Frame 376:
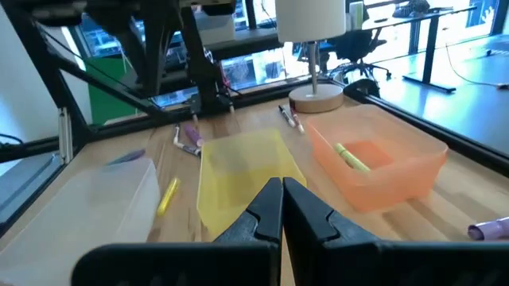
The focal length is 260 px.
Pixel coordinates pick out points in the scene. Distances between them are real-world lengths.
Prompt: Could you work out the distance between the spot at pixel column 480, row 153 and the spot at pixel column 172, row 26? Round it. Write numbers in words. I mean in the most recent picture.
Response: forty-four centimetres

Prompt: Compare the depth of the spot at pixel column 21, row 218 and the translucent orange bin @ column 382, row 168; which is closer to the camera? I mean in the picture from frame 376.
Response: the translucent orange bin @ column 382, row 168

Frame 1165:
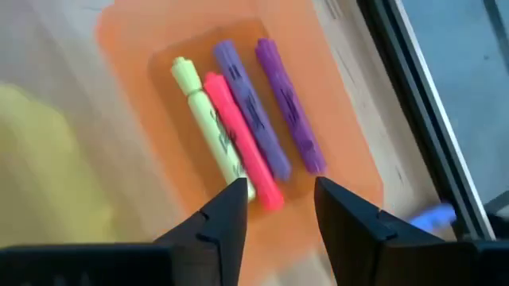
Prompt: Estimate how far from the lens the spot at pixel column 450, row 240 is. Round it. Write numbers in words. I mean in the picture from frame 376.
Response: twenty-seven centimetres

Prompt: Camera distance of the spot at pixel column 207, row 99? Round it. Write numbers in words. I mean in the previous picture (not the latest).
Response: seventy-three centimetres

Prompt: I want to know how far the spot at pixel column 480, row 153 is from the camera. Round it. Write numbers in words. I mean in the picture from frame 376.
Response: thirty-seven centimetres

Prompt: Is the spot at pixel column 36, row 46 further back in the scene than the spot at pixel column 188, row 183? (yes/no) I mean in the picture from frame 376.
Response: yes

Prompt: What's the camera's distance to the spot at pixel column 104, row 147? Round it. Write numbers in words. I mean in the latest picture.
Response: twenty centimetres

